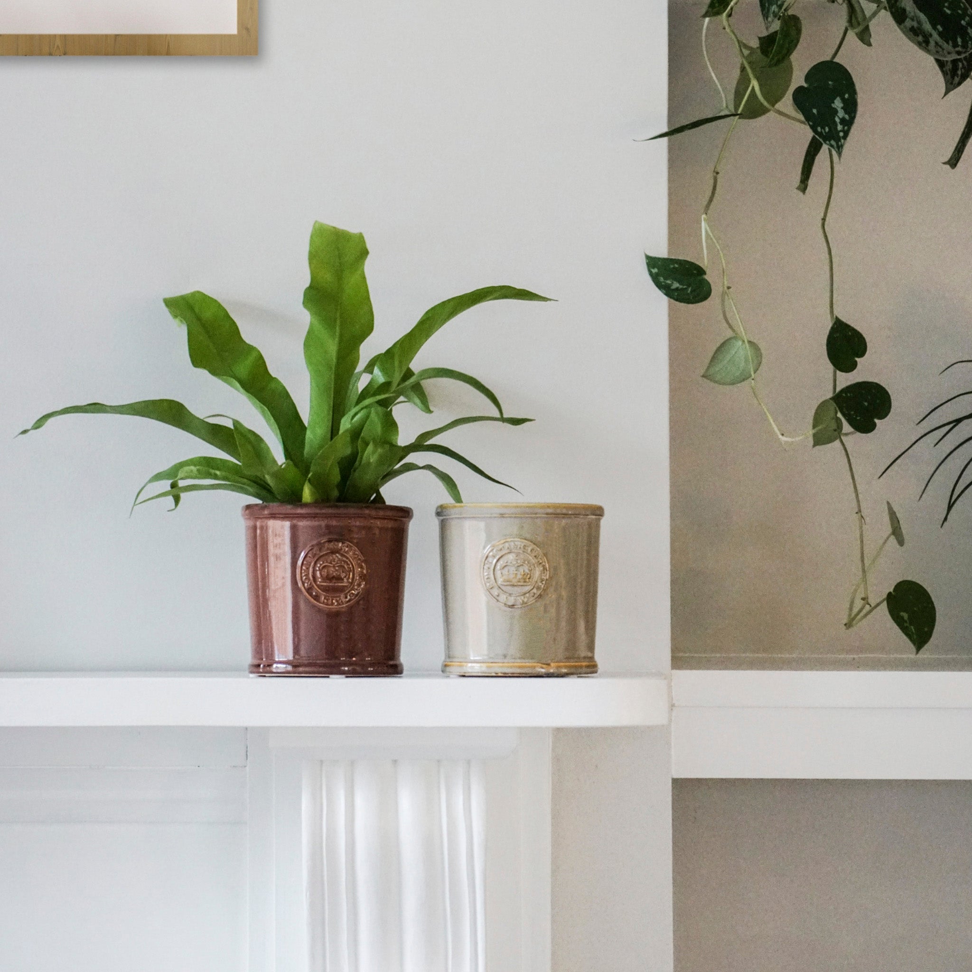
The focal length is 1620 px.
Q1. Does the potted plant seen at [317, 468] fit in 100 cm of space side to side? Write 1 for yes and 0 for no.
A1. 1

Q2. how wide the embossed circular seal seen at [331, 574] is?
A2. 6.0 cm

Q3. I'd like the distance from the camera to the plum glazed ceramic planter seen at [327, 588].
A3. 136.2 cm

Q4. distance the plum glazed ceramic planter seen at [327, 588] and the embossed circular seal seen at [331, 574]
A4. 1.3 cm

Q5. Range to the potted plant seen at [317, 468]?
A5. 137.7 cm

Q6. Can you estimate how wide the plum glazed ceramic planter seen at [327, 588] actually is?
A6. 14.1 cm

